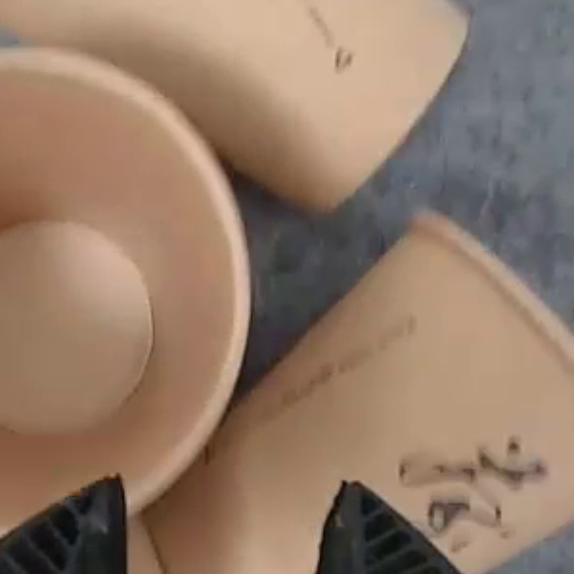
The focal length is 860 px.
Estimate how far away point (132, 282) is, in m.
0.22
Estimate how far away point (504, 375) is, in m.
0.16
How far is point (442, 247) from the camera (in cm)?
16.8
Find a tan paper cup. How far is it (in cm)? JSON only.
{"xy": [442, 391], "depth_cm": 15.9}
